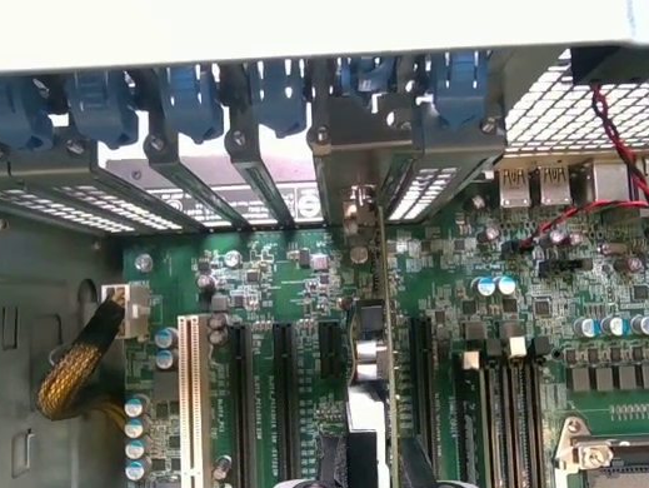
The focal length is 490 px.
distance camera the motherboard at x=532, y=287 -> 22 cm
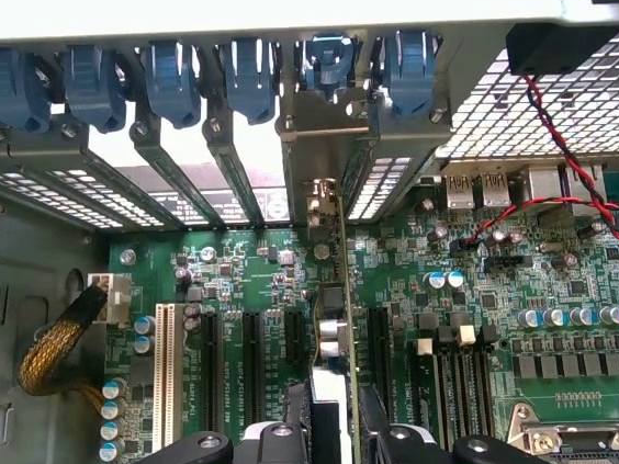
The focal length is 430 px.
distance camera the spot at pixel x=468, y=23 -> 8 cm
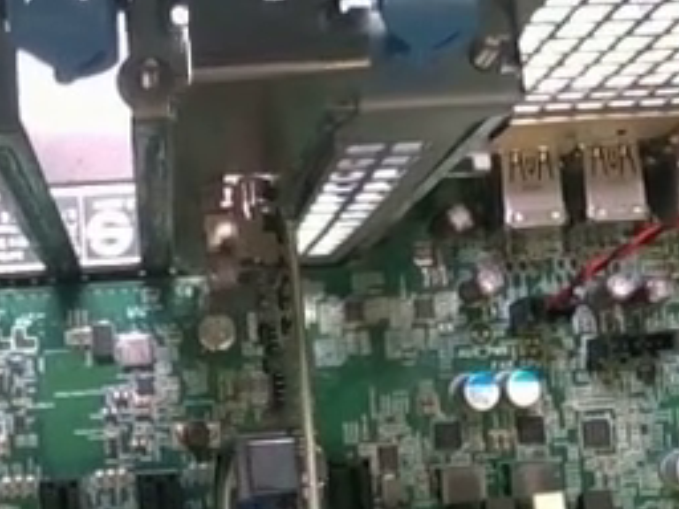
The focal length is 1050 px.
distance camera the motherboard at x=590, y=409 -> 24 cm
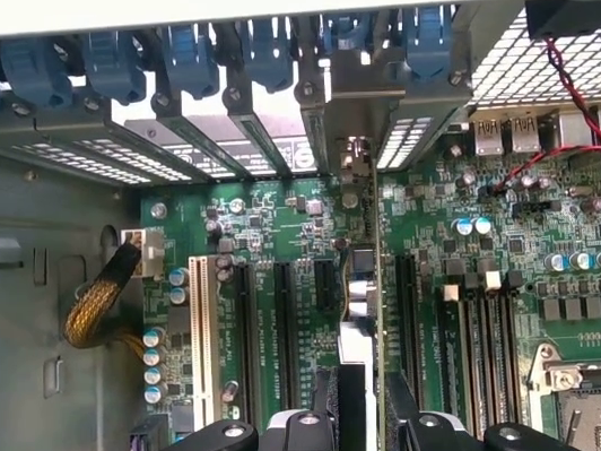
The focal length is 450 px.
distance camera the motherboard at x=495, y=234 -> 22 cm
